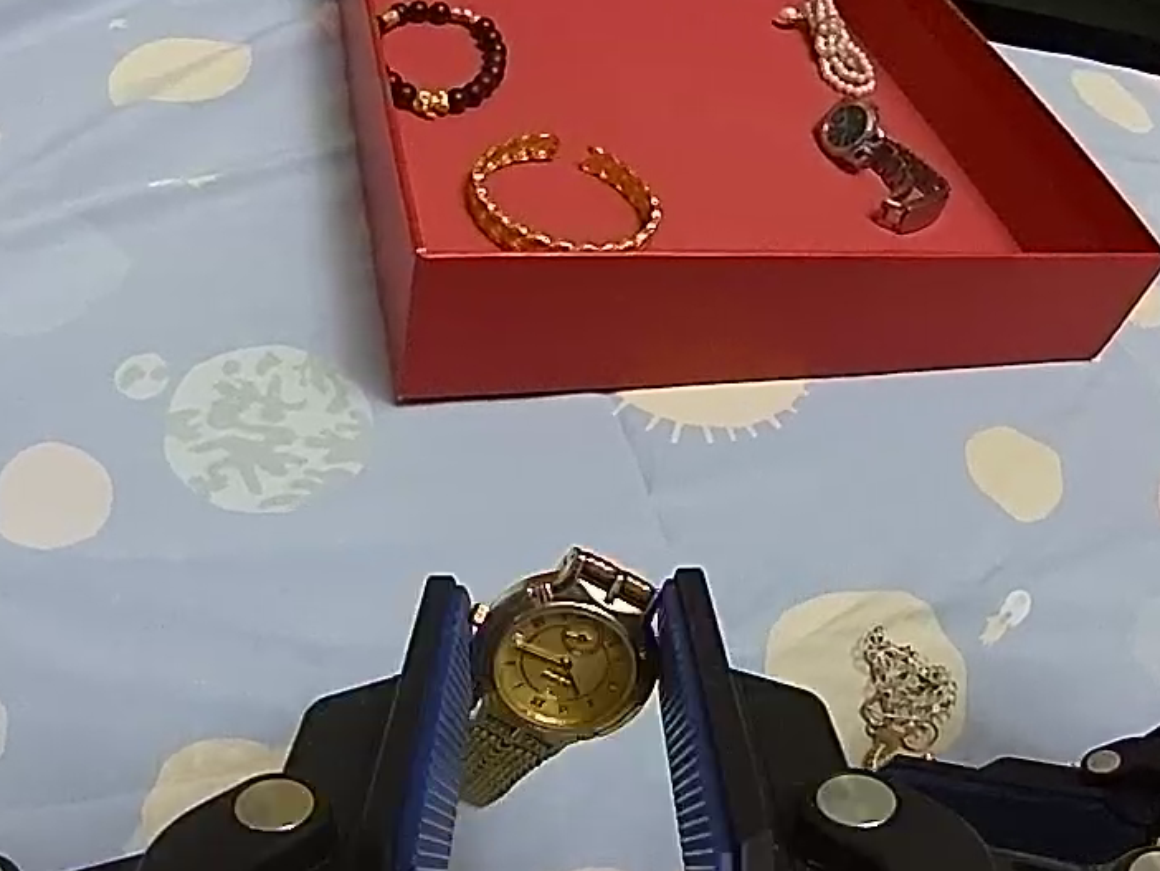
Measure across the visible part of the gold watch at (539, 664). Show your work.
Actual span ≈ 2.0 cm
Edge pixels: (498, 599), (586, 737)
Span in pixels = √((586 - 498)² + (737 - 599)²) = 164 px
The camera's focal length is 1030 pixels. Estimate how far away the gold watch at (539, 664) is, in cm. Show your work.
Depth = focal length × actual span / span in pixels = 1030 × 2.0 / 164 = 12.6 cm
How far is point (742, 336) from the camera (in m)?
0.265
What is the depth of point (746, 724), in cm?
9.3
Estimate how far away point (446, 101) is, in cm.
33.3
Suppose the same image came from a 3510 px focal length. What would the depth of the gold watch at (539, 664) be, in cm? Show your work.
Depth = focal length × actual span / span in pixels = 3510 × 2.0 / 164 = 42.8 cm
